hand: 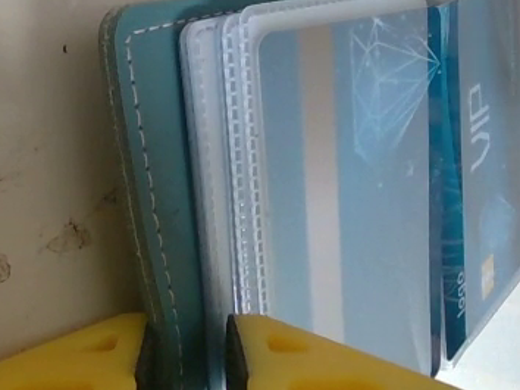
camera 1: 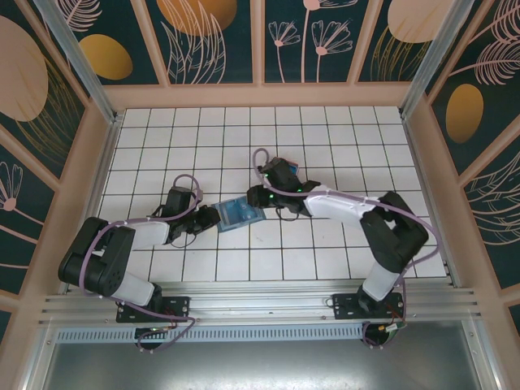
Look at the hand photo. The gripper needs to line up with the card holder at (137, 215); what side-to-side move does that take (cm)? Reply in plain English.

I need to move sideways to line up with the card holder at (137, 215), and the move is 0.8 cm to the left.

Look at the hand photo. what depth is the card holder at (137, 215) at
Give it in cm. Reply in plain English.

The image puts the card holder at (137, 215) at a depth of 7.9 cm.

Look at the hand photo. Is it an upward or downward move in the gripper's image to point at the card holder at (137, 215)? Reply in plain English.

To be aimed dead at the card holder at (137, 215), I should move in my camera view up.

